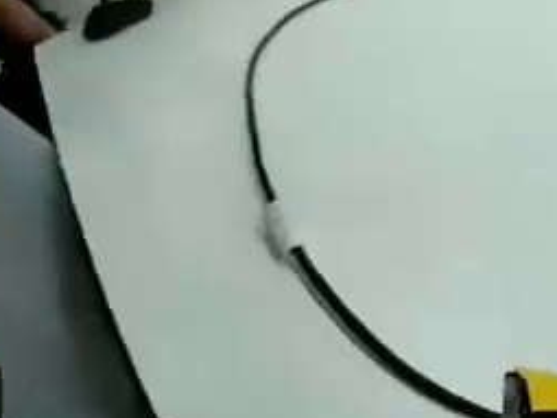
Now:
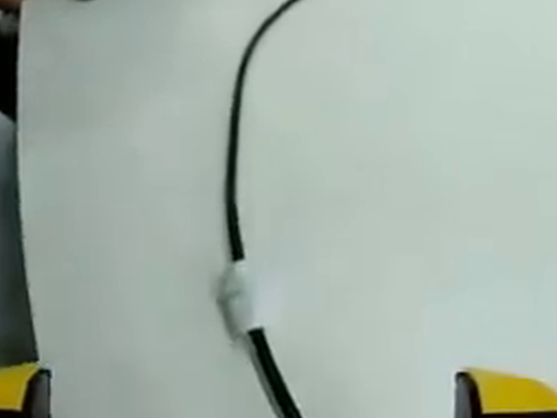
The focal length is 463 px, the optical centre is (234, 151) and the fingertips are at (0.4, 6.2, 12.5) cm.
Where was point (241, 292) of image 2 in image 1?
[279, 220]
